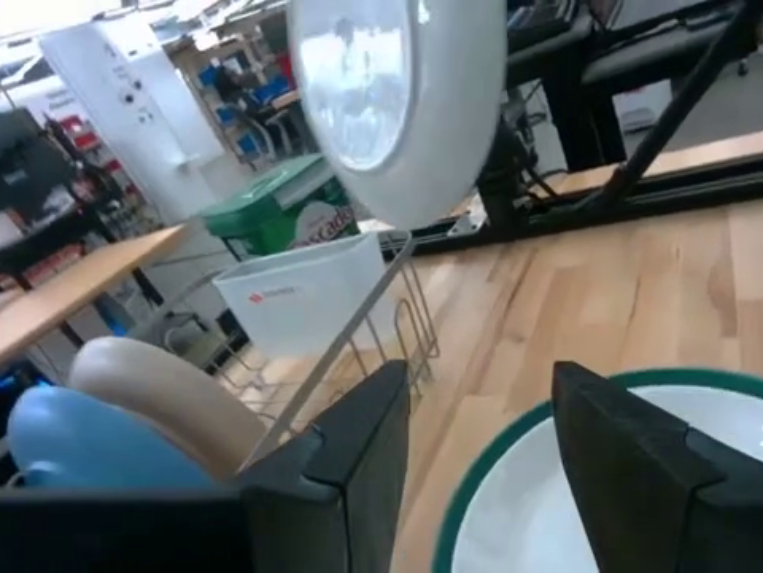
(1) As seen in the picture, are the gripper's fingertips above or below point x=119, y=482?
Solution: Above
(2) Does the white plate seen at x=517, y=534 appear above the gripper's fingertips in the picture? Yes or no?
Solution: No
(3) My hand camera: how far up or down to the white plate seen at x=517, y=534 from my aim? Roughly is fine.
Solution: Down by 19 cm
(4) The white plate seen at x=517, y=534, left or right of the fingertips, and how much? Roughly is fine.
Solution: Right by 4 cm
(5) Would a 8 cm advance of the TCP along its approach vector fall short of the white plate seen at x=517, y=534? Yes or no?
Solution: Yes
